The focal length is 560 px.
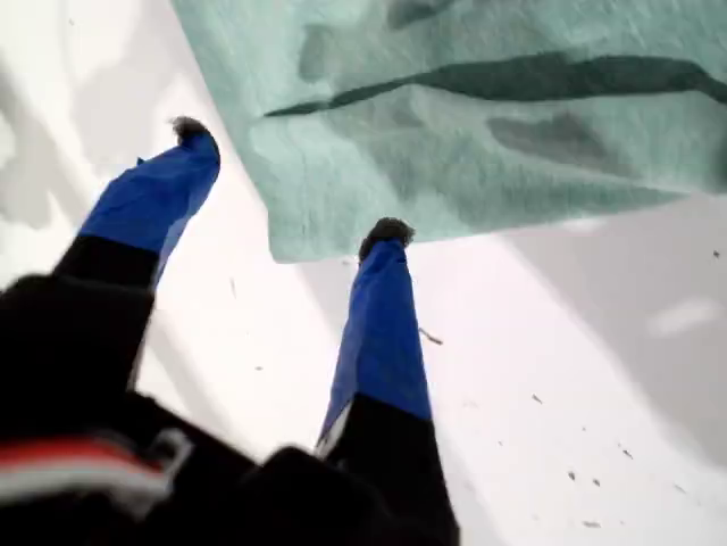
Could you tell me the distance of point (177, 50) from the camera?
22.1 cm
